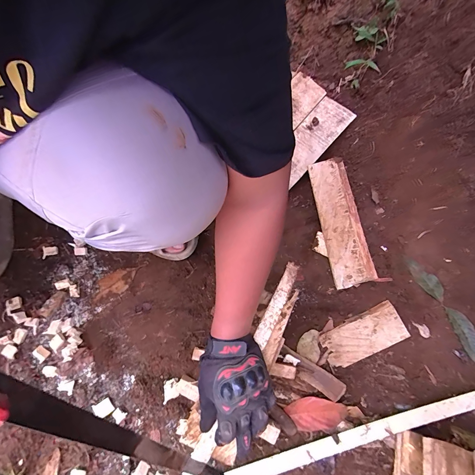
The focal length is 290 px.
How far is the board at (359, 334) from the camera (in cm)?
56.8
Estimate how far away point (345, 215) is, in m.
0.622
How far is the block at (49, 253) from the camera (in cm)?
63.1
